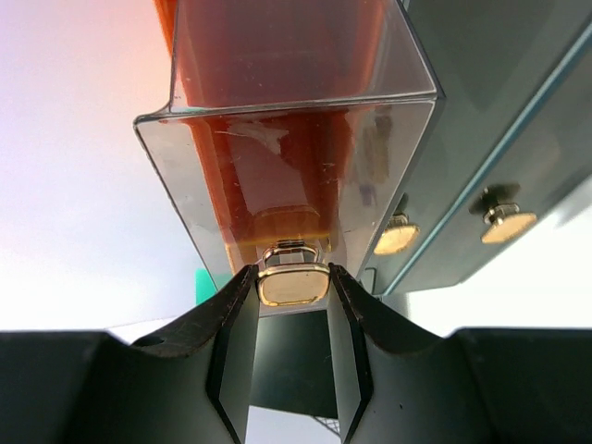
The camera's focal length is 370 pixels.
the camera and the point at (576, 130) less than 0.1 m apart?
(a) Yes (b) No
(b) No
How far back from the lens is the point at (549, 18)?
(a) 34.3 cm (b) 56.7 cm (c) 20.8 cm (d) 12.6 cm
(d) 12.6 cm
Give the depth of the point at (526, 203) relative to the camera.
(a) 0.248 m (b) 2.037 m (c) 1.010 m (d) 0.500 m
(a) 0.248 m
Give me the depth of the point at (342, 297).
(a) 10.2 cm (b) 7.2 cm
(a) 10.2 cm
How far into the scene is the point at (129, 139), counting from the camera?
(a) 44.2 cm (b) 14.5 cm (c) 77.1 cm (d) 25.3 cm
(a) 44.2 cm
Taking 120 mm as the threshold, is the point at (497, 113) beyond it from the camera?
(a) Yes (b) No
(a) Yes
